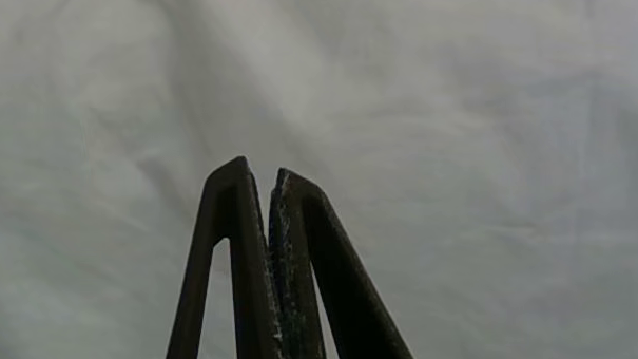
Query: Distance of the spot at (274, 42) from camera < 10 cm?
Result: no
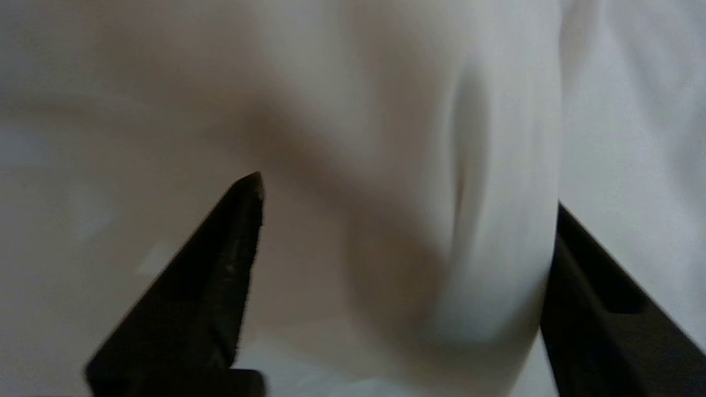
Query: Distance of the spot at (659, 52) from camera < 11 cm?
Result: no
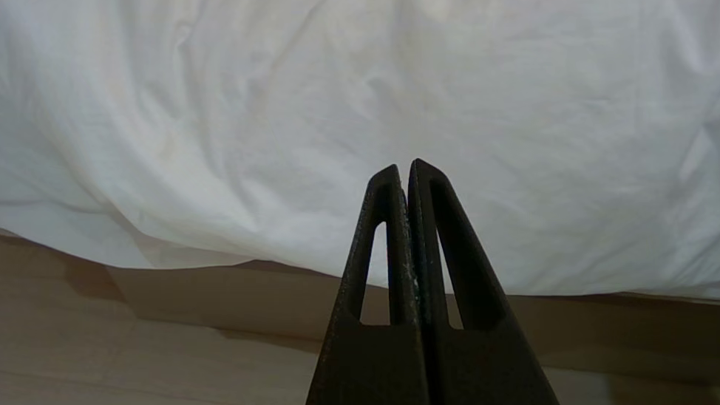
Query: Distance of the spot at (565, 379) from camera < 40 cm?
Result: no
